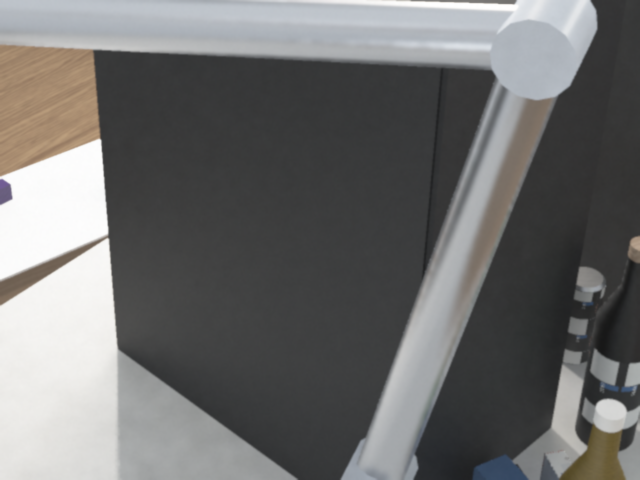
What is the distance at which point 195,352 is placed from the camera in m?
1.717

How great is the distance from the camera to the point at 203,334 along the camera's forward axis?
5.527 ft

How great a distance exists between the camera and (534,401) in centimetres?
167.9

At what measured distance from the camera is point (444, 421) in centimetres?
151.3

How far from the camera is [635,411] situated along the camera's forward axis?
169.5 centimetres

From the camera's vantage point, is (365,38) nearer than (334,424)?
Yes

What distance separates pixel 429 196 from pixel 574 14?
0.275 m

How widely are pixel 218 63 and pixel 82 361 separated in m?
0.578

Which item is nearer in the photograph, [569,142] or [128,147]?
[569,142]

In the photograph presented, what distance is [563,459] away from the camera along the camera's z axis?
1619 mm

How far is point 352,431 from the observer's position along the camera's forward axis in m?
1.545

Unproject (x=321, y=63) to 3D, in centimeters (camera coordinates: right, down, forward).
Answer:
(0.1, -17.1, 131.6)

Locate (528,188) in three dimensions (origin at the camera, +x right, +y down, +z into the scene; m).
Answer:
(0.218, -0.054, 1.419)

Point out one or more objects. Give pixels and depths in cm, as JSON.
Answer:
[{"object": "can", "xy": [584, 315], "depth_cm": 180.3}]

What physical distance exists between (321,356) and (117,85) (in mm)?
396

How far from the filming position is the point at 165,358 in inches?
69.98

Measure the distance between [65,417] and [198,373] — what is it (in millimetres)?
183

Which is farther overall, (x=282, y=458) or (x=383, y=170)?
(x=282, y=458)
